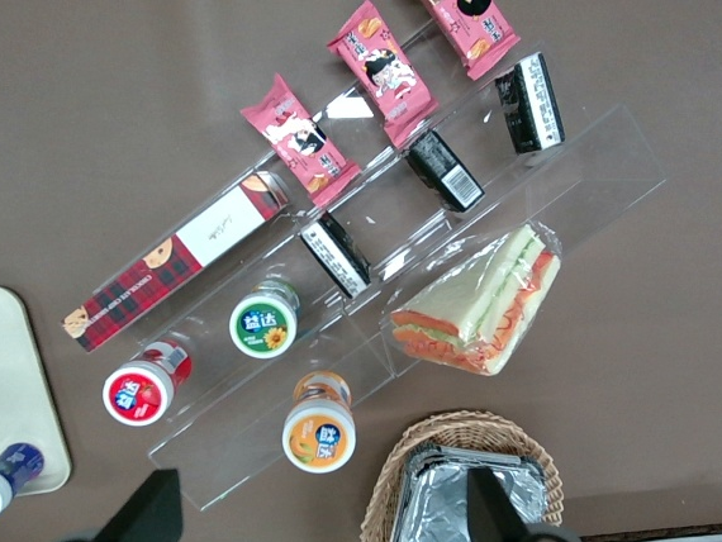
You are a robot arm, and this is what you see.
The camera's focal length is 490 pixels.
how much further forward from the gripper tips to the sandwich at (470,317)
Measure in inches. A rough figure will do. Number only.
7
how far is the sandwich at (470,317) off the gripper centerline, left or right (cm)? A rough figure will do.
right: 8
